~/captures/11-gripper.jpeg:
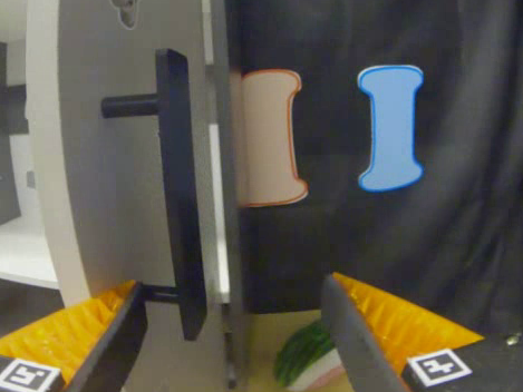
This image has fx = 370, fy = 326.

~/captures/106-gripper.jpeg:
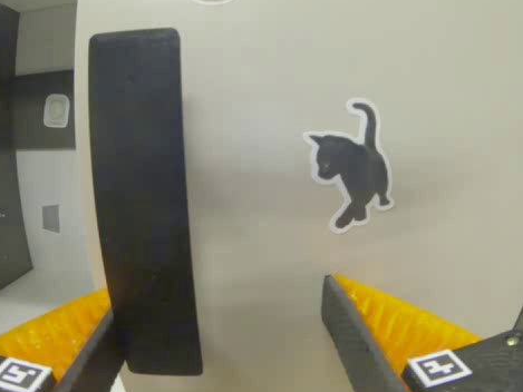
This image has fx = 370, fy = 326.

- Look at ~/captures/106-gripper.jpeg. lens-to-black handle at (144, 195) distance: 110 millimeters
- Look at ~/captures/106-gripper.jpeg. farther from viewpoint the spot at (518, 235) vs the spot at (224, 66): the spot at (518, 235)
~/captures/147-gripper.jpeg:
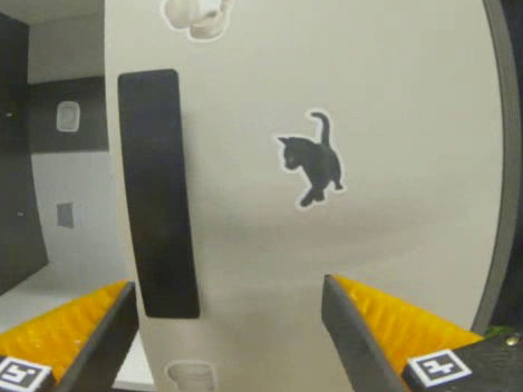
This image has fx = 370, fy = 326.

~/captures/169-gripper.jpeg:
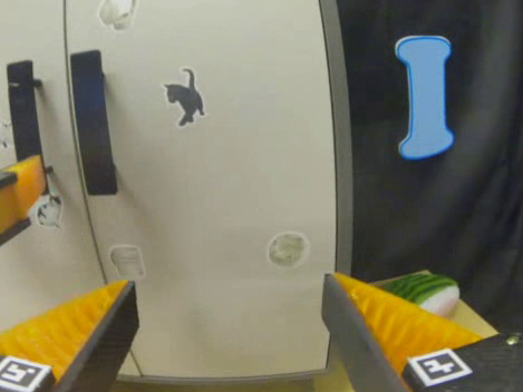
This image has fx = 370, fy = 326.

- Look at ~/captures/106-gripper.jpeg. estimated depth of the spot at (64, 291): 378 millimeters
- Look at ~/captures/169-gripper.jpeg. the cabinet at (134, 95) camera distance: 308 millimeters
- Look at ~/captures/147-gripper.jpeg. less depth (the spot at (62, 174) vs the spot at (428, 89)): the spot at (428, 89)
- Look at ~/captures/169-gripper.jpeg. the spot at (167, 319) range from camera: 395 millimeters
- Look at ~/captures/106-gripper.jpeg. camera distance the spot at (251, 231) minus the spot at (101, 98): 49 millimeters
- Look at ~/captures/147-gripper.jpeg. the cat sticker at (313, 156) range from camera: 199 millimeters
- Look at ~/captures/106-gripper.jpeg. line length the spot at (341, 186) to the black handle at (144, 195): 81 millimeters
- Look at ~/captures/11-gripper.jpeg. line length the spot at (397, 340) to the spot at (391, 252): 674 millimeters
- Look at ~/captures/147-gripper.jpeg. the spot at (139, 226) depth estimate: 171 millimeters
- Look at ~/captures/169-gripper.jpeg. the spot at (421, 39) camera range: 634 millimeters
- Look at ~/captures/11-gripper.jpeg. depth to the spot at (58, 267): 119 millimeters
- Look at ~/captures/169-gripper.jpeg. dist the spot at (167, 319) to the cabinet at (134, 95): 293 millimeters
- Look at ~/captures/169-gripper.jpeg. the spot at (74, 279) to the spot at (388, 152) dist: 625 millimeters
